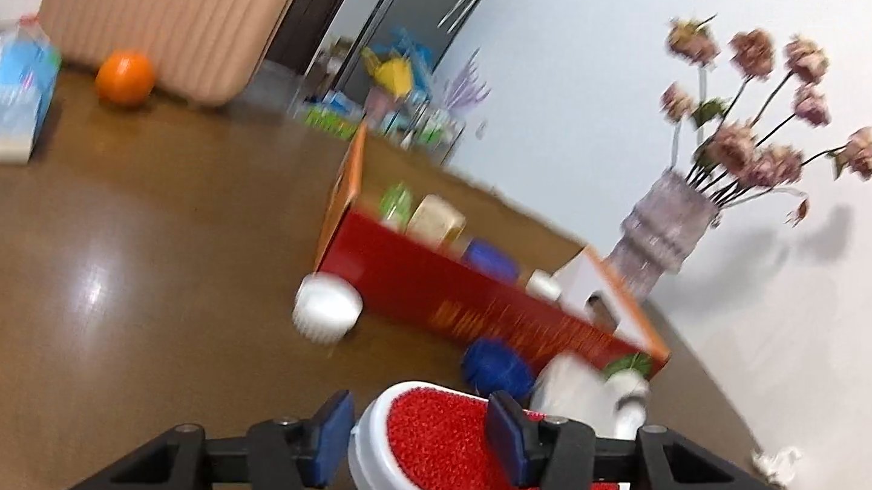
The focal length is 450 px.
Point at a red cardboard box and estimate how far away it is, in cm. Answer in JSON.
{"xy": [487, 298], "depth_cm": 31.7}
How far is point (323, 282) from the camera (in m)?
0.286
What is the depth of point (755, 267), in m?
0.698
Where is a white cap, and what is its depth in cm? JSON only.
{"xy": [327, 307], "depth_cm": 27.1}
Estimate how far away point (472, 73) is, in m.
2.242
